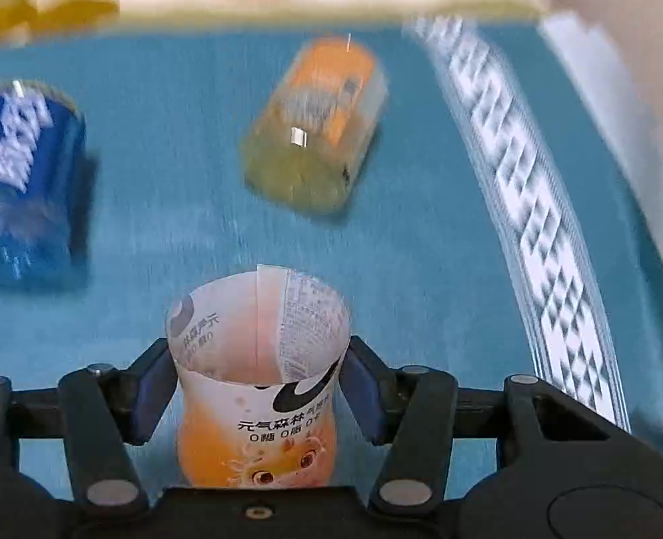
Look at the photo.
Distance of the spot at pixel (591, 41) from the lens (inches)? 14.2 in
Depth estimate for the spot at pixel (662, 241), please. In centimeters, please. 28.6 cm
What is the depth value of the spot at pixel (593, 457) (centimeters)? 6.9 cm
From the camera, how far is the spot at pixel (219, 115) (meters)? 0.278 m
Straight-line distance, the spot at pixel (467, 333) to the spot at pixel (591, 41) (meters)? 0.297 m
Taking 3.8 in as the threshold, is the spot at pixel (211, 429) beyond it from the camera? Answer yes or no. Yes
